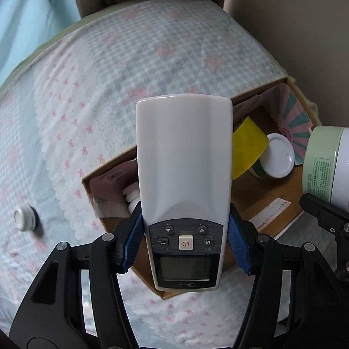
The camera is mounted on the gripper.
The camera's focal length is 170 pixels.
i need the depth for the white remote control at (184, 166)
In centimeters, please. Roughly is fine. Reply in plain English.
Seen from the camera, the white remote control at (184, 166) lies at a depth of 9 cm.
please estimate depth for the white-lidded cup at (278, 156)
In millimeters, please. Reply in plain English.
The white-lidded cup at (278, 156) has a depth from the camera of 210 mm.
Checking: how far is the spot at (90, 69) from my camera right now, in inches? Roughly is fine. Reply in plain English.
The spot at (90, 69) is at a depth of 11 in.
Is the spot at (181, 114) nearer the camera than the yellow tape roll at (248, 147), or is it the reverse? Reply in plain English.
Between the spot at (181, 114) and the yellow tape roll at (248, 147), the one more in the foreground is the spot at (181, 114).
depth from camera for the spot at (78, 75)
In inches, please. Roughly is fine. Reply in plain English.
The spot at (78, 75) appears at a camera distance of 11 in.
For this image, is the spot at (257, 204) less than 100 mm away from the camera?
no
